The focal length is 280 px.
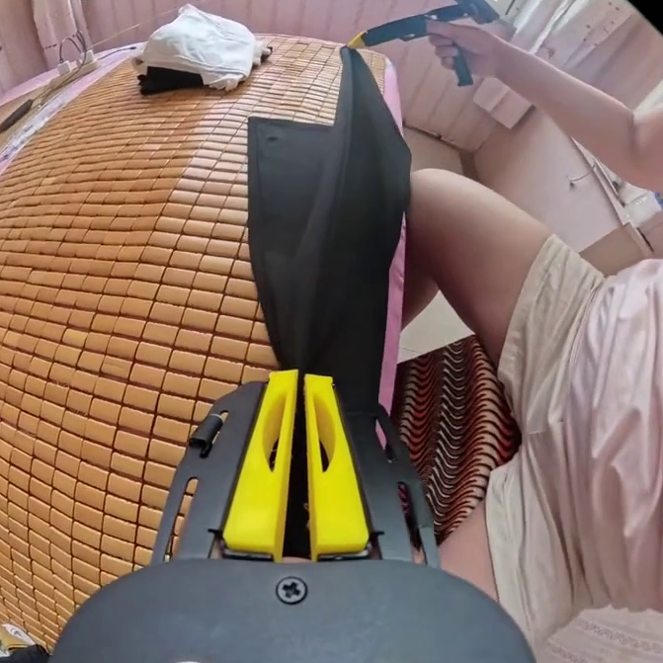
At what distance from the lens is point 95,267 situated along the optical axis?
293 mm

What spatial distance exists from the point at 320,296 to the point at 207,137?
385 millimetres

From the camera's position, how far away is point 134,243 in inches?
12.35

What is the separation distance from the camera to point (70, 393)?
0.23 metres

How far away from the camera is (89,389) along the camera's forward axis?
23.8 cm

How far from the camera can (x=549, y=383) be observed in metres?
0.28

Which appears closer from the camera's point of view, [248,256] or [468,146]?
[248,256]

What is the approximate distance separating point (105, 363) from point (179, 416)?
4.59 inches

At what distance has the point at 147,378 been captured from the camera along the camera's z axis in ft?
0.85

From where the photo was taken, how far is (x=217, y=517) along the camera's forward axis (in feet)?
0.18

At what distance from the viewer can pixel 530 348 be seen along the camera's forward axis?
0.31 metres

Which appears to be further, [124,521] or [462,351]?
[462,351]

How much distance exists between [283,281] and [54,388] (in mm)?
319

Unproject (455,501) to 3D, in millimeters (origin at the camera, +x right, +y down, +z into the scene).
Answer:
(179, 226, 317)

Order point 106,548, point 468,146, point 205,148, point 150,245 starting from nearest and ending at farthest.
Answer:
point 106,548 → point 150,245 → point 205,148 → point 468,146

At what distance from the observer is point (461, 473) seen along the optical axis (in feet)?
1.08

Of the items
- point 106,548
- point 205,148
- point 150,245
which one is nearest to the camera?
point 106,548

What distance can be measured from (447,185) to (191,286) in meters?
0.43

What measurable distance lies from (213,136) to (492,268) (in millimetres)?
505

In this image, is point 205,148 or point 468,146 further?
point 468,146

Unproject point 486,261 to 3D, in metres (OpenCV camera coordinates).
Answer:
(0.227, -0.107, 0.372)

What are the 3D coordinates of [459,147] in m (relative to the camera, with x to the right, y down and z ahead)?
(0.887, -1.266, 1.590)

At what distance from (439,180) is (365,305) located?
11.75 inches
